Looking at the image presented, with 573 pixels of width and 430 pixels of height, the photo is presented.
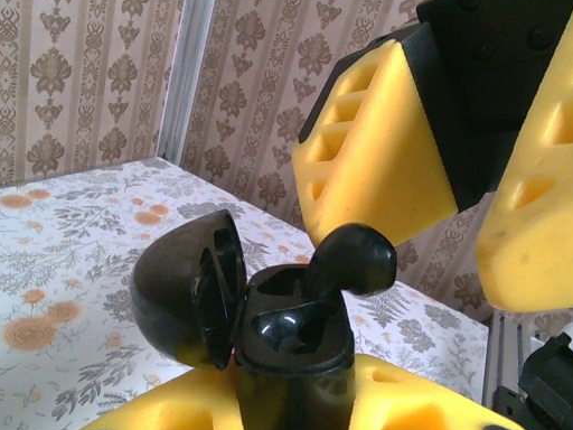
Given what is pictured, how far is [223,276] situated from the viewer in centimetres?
8.7

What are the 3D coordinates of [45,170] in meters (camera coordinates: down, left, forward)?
(-0.074, 0.406, 0.731)

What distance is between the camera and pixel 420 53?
124mm

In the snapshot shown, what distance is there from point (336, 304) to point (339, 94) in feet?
0.219

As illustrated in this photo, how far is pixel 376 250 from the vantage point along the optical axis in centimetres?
8.4

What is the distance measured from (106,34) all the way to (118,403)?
0.595 m

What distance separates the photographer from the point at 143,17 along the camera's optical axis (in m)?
0.770

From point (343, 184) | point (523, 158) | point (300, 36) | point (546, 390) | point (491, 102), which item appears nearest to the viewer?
point (523, 158)

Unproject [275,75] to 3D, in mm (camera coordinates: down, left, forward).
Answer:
(-263, 20, 826)

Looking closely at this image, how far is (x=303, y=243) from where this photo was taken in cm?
76.7

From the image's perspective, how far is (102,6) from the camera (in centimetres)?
69.0

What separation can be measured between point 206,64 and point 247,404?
900mm

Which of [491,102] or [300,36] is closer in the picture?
[491,102]

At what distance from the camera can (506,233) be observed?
0.222ft

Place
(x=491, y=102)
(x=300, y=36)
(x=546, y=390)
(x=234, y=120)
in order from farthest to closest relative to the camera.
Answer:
(x=234, y=120), (x=300, y=36), (x=546, y=390), (x=491, y=102)

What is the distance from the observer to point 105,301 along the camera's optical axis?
49.1 centimetres

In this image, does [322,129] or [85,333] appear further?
[85,333]

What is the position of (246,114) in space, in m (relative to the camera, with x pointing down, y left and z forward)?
(-0.200, 0.079, 0.875)

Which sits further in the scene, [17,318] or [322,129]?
[17,318]

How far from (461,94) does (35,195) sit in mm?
662

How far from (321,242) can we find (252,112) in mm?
807

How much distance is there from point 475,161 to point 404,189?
0.041 metres

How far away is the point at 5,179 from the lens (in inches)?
26.55
